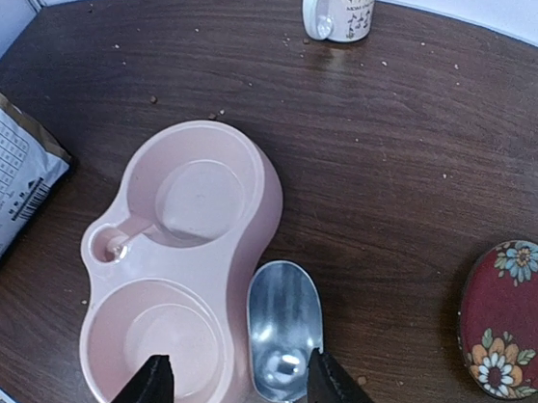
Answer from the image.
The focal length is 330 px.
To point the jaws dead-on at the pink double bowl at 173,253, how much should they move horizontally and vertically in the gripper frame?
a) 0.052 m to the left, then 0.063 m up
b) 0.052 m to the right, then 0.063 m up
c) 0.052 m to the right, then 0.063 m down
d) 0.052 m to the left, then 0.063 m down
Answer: d)
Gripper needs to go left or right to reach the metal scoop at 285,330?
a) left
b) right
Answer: b)
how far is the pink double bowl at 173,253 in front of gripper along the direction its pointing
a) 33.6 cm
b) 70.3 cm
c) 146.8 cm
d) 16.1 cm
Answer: d)
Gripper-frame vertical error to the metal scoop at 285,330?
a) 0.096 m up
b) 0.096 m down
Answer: b)
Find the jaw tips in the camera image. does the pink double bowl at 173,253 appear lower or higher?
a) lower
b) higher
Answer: b)
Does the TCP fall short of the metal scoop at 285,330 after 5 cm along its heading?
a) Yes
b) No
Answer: a)
